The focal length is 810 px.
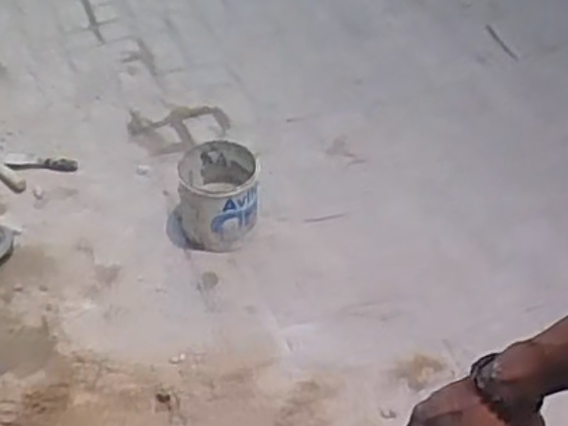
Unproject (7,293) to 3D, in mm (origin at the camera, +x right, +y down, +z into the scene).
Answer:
(-596, 174, 1710)

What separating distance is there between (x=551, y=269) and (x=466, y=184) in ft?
0.90

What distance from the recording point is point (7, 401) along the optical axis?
1.52 m

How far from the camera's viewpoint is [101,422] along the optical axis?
4.919 ft

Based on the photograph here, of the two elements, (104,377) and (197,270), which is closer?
(104,377)

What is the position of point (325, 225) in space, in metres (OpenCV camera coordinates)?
(0.093, 0.029, 1.856)

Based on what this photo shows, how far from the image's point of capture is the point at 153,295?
1718 millimetres

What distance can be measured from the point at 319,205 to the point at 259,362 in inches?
17.49

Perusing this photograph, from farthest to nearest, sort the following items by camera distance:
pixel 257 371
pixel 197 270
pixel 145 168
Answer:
pixel 145 168 → pixel 197 270 → pixel 257 371

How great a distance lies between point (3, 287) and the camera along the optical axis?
67.57 inches

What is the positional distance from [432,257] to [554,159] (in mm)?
443

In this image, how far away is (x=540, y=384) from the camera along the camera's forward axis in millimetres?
627

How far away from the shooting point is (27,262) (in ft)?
5.78

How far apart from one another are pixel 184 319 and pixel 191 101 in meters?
0.73

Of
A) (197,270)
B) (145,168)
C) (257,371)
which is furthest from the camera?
(145,168)

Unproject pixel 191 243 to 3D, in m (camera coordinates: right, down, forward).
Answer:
(-0.207, 0.070, 1.813)

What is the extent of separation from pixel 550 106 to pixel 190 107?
3.033 ft

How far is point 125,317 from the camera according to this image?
5.545ft

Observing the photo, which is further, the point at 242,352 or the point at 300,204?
the point at 300,204

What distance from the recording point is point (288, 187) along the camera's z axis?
1895 mm

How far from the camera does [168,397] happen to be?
58.83 inches

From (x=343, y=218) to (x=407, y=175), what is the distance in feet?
0.69

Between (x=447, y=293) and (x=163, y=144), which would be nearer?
(x=447, y=293)
